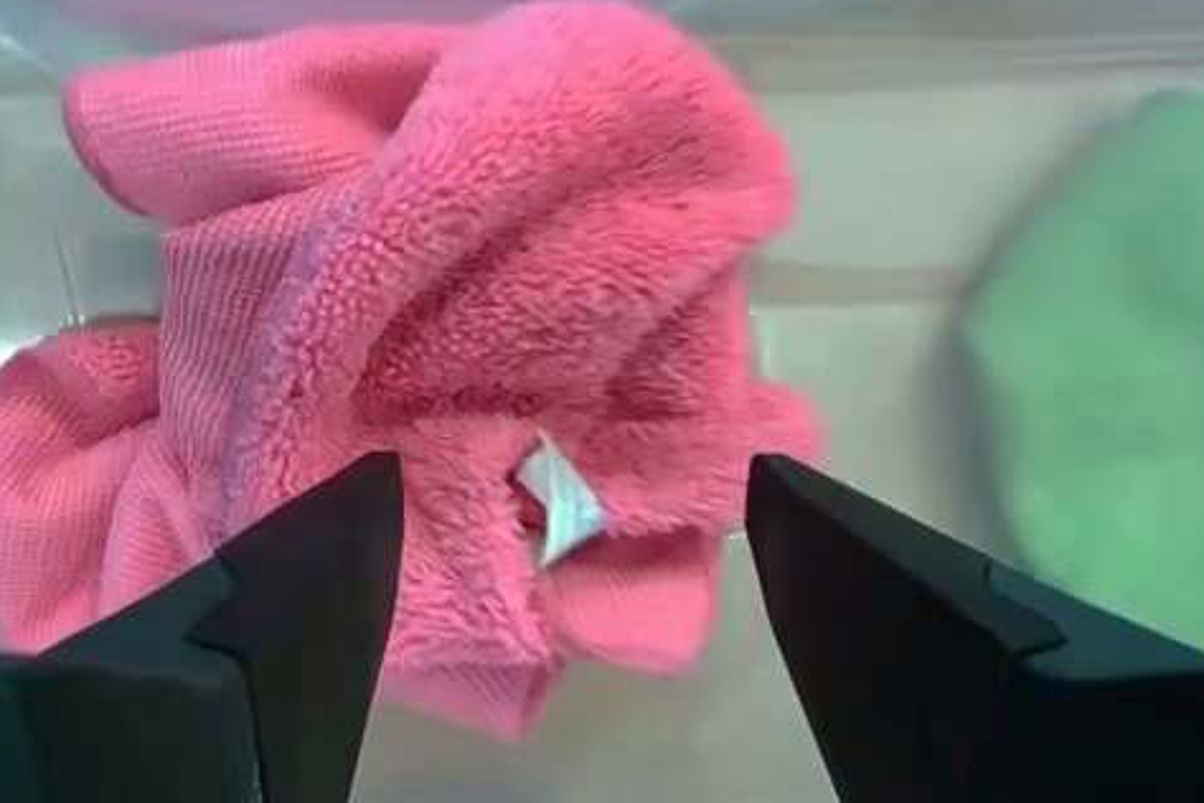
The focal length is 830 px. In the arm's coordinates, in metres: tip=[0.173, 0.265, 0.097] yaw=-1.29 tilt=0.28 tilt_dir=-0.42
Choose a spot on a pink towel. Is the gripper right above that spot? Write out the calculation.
Pink towel: at (468, 204)
Spot straight below the gripper: (536, 440)
Offset right in the image ≈ -0.013 m
Offset up in the image ≈ 0.039 m
Image right, in the arm's axes = (cos(yaw), sin(yaw)) = (cos(-1.29), sin(-1.29)) = (0.277, -0.961)
Image up, in the arm's axes = (-sin(yaw), cos(yaw)) = (0.961, 0.277)
Move = offset right × image right + offset up × image up = -0.013 × (0.277, -0.961) + 0.039 × (0.961, 0.277) = (0.034, 0.023) m
Goal = tip + move = (0.173, 0.265) + (0.034, 0.023) = (0.207, 0.288) m
Distance to move = √(0.034² + 0.023²) = 0.041 m
Lined up (within 0.02 m)? 0.041 ≥ 0.02, so no
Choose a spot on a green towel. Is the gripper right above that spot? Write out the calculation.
Green towel: at (1141, 329)
Spot straight below the gripper: (536, 440)
Offset right in the image ≈ 0.196 m
Offset up in the image ≈ 0.008 m
Image right, in the arm's axes = (cos(yaw), sin(yaw)) = (cos(-1.29), sin(-1.29)) = (0.277, -0.961)
Image up, in the arm's axes = (-sin(yaw), cos(yaw)) = (0.961, 0.277)
Move = offset right × image right + offset up × image up = 0.196 × (0.277, -0.961) + 0.008 × (0.961, 0.277) = (0.062, -0.186) m
Goal = tip + move = (0.173, 0.265) + (0.062, -0.186) = (0.235, 0.079) m
Distance to move = √(0.062² + (-0.186)²) = 0.196 m
Lined up (within 0.02 m)? 0.196 ≥ 0.02, so no
